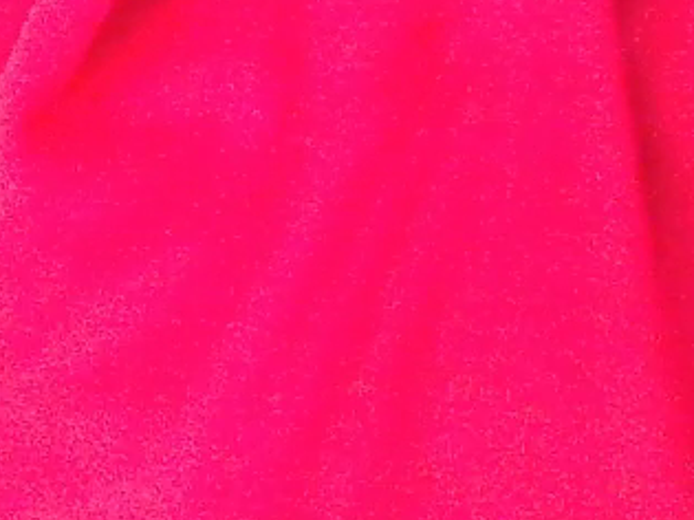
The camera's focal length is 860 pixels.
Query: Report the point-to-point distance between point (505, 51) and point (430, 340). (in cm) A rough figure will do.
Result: Roughly 6 centimeters.
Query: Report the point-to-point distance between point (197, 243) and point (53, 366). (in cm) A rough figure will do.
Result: Roughly 5 centimeters.
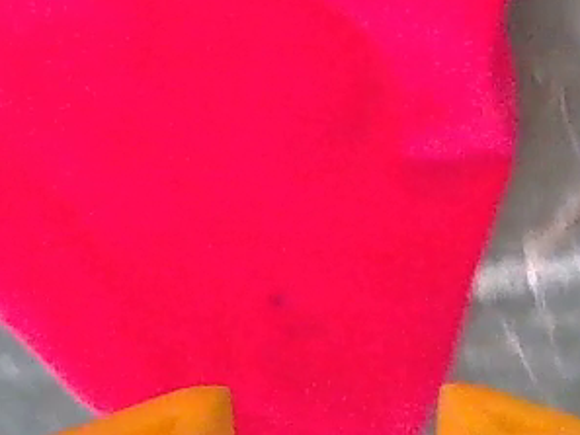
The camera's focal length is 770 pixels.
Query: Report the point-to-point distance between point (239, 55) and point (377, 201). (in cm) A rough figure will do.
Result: Roughly 4 centimeters.
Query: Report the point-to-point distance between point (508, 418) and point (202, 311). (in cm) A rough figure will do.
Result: Roughly 10 centimeters.
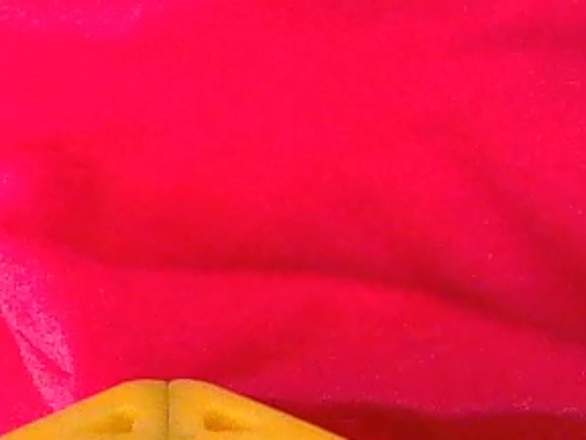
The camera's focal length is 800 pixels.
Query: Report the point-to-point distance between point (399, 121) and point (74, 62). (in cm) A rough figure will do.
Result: Roughly 7 centimeters.
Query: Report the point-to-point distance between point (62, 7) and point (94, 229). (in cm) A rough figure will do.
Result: Roughly 5 centimeters.
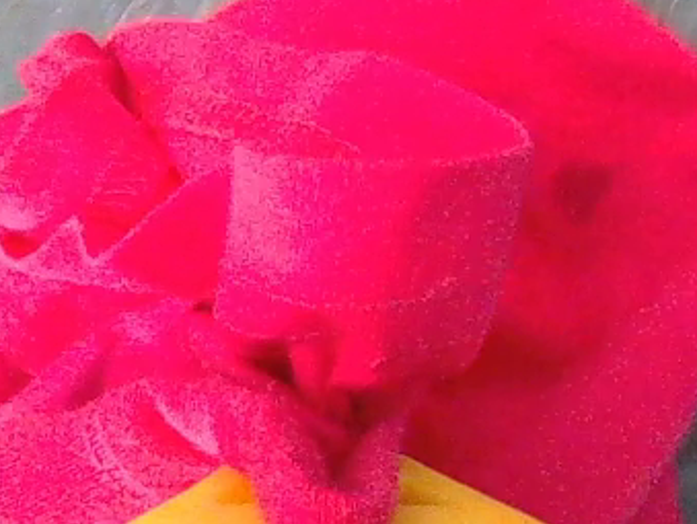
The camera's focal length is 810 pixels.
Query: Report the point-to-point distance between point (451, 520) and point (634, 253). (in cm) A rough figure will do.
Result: Roughly 12 centimeters.
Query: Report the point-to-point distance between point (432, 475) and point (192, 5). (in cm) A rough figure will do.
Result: Roughly 26 centimeters.
